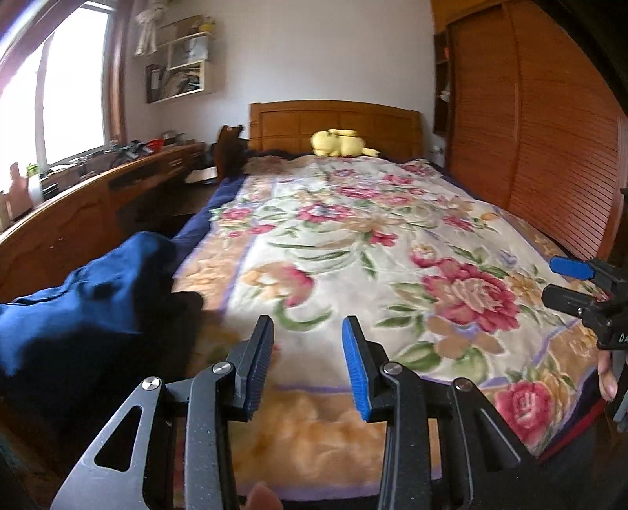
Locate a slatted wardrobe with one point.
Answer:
(550, 137)

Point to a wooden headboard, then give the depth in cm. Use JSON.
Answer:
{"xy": [333, 121], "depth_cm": 163.1}

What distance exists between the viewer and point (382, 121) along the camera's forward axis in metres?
1.629

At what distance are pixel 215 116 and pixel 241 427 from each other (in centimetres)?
211.1

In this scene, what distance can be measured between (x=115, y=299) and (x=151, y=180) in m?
1.245

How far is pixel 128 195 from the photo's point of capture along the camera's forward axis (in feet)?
3.034

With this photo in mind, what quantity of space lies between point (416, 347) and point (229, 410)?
360 mm

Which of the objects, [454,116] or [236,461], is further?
[454,116]

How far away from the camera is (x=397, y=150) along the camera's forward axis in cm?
171.8

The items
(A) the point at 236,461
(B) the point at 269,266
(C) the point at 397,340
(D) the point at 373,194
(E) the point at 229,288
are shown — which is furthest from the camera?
(D) the point at 373,194

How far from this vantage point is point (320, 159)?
151.1 cm

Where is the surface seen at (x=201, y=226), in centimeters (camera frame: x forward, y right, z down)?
(74.7, -36.2, -12.4)

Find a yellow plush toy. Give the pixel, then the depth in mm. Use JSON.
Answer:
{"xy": [342, 143], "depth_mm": 1505}

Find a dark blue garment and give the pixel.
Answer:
[90, 290]

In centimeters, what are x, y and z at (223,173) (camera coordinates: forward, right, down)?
(119.6, -46.5, -48.8)

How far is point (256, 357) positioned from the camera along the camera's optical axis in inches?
3.45

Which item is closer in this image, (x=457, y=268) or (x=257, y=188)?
(x=457, y=268)

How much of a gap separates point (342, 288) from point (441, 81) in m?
2.067

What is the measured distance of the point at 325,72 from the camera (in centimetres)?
147.5

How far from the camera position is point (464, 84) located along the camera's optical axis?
3.432ft

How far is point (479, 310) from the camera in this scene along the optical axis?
41.3 cm

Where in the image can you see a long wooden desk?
(78, 212)
